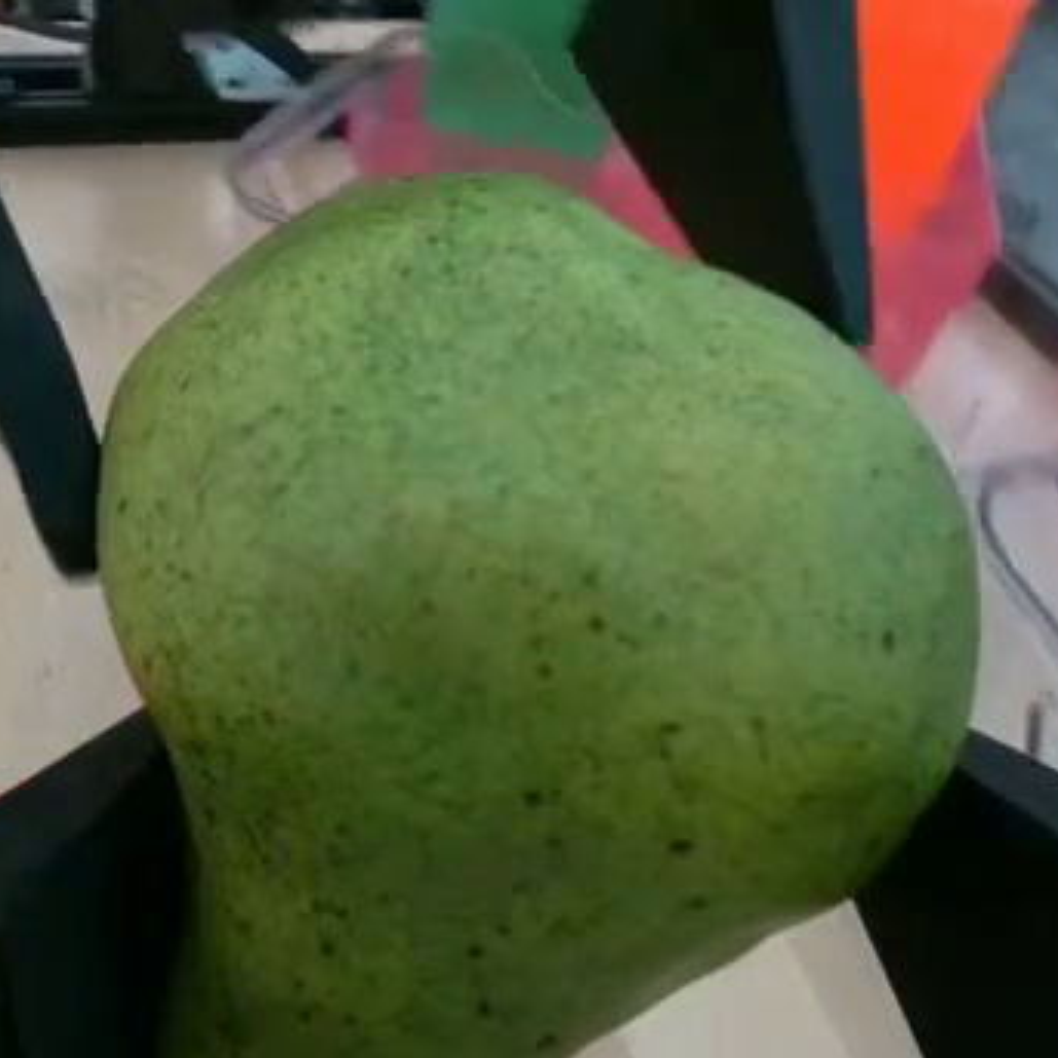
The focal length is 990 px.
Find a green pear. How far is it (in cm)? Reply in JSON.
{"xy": [541, 553], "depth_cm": 6.3}
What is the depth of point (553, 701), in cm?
6.4
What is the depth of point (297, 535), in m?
0.065
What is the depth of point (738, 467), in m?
0.065
